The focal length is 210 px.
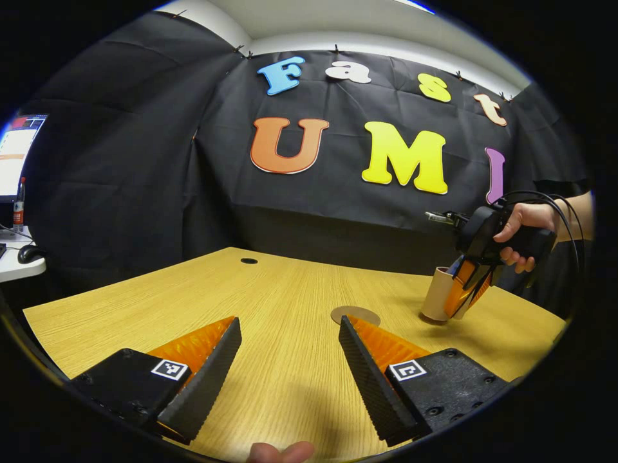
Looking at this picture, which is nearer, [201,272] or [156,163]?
[201,272]

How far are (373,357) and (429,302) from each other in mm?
310

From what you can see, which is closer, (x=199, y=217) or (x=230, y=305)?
(x=230, y=305)

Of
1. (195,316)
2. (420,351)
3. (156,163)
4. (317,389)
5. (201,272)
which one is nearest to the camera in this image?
(420,351)

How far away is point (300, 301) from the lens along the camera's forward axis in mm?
373

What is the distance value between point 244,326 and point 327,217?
53.4cm

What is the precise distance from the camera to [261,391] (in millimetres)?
132

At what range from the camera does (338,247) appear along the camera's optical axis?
2.361ft

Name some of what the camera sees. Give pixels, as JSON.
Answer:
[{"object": "monitor", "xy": [8, 157]}, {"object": "side desk", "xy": [14, 267]}]

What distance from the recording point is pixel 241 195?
73.2 centimetres

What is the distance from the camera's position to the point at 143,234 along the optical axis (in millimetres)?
592

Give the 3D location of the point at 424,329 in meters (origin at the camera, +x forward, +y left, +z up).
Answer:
(0.278, -0.204, -0.189)

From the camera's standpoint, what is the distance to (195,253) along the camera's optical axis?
0.762 meters

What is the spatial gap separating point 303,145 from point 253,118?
0.921 feet

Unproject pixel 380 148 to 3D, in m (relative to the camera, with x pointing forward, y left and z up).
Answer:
(0.696, -0.277, 0.361)

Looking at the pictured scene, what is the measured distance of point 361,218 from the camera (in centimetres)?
70.7

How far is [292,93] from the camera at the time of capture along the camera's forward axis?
74.4 cm

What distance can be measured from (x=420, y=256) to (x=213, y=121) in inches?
42.63
